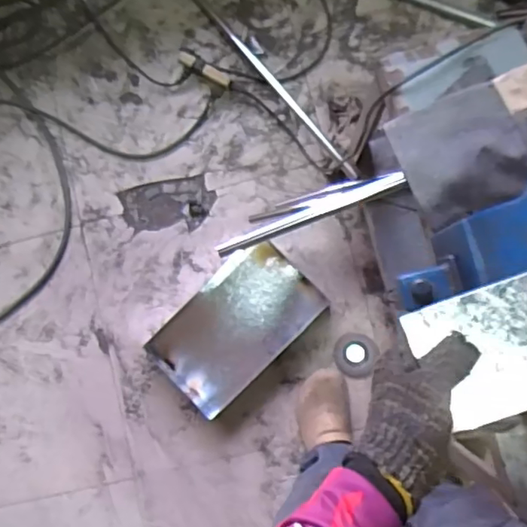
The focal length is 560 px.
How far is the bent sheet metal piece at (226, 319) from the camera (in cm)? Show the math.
Edge pixels: (175, 386), (294, 266)
True size ≈ 37.9 cm
Size in the image = √((294 − 175)² + (386 − 266)²) = 169 px
Distance = focal length × true size ÷ size in the image = 560 × 37.9 ÷ 169 = 125.6 cm
